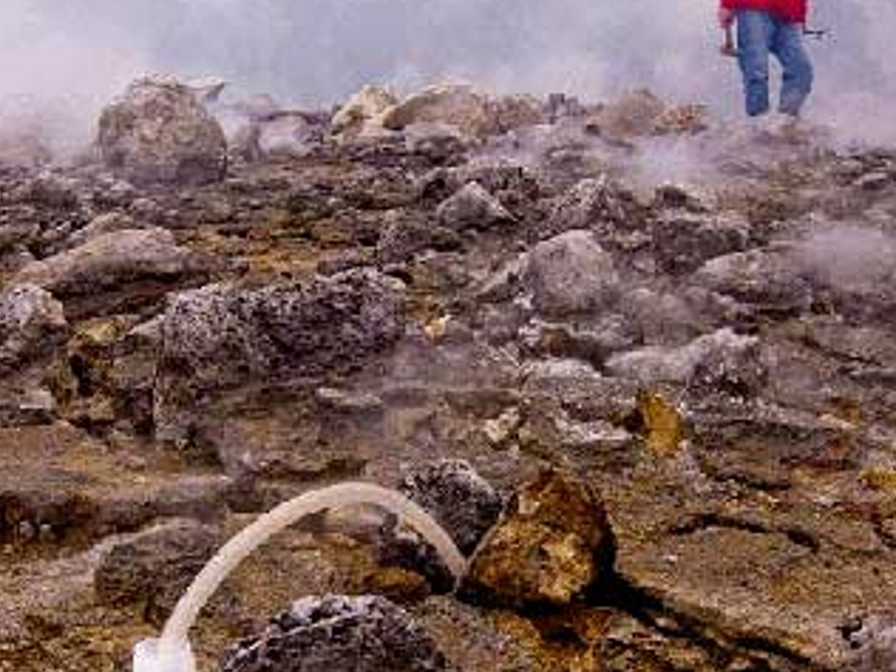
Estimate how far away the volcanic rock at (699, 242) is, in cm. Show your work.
Edge pixels: (649, 240), (750, 240)
Real size ≈ 35.8 cm
Apparent size = 750 - 649 = 101 px
Focal length ≈ 1280 px
Distance = focal length × real size / apparent size = 1280 × 35.8 / 101 = 453.7 cm
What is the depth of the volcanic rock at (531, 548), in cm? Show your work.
Edge pixels: (467, 560), (616, 559)
Real size ≈ 27.1 cm
Apparent size = √((616 - 467)² + (560 - 559)²) = 149 px
Distance = focal length × real size / apparent size = 1280 × 27.1 / 149 = 232.8 cm
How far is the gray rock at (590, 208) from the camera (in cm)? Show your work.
Edge pixels: (548, 210), (647, 208)
Real size ≈ 39.2 cm
Apparent size = √((647 - 548)² + (210 - 208)²) = 99 px
Distance = focal length × real size / apparent size = 1280 × 39.2 / 99 = 506.8 cm
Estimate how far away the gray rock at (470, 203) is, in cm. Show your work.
Edge pixels: (436, 213), (511, 213)
Real size ≈ 31.1 cm
Apparent size = 511 - 436 = 75 px
Distance = focal length × real size / apparent size = 1280 × 31.1 / 75 = 530.8 cm
